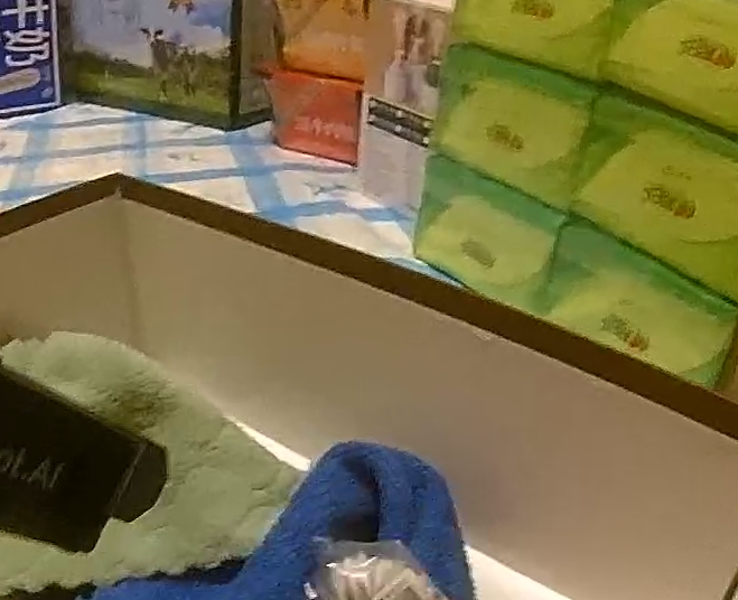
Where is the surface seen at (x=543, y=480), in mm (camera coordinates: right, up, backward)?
(67, -68, -310)

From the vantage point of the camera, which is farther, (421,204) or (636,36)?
(421,204)

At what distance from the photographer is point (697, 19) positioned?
0.411 m

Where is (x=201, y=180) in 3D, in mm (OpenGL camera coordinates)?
(-150, 112, -747)

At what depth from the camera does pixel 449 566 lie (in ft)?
0.981

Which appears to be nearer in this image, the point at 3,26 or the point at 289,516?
the point at 289,516

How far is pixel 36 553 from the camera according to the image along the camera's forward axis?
287 millimetres

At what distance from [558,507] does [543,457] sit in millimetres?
22

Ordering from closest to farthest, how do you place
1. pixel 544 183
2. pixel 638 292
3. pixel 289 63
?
pixel 638 292 < pixel 544 183 < pixel 289 63

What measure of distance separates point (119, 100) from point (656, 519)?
2.886 ft

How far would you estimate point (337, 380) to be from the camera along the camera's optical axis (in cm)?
36.5

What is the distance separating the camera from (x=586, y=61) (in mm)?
476

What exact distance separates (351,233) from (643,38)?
0.928ft

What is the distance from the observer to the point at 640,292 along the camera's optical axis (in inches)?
18.43

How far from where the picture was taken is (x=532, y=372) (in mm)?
299

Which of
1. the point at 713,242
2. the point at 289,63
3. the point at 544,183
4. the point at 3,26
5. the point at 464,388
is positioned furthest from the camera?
the point at 3,26

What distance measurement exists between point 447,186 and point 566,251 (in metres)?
0.114

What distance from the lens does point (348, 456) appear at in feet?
0.994

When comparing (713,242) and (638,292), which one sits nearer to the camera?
(713,242)

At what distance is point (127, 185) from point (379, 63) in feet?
1.079

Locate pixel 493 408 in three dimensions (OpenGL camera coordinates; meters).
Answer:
(0.047, -0.041, -0.315)

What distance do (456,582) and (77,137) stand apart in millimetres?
740

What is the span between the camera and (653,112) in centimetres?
44.4
